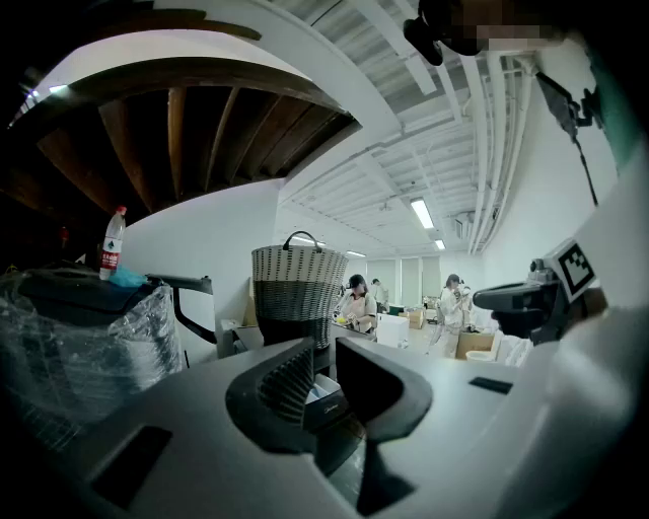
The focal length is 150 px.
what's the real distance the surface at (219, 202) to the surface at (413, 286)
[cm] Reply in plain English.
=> The real-world distance between the surface at (219, 202) and the surface at (413, 286) is approximately 508 centimeters.
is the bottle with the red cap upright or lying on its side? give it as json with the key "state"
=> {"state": "upright"}
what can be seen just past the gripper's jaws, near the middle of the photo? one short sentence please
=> there's a woven basket, pale on top and darker lower down, with a dark handle.
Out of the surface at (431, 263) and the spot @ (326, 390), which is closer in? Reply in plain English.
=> Depth-wise, of the surface at (431, 263) and the spot @ (326, 390), the nearer is the spot @ (326, 390).
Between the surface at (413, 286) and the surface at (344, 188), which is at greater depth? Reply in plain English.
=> Of the two, the surface at (413, 286) and the surface at (344, 188), the farther is the surface at (413, 286).
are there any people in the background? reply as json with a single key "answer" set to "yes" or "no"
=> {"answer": "yes"}
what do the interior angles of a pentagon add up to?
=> 540 degrees
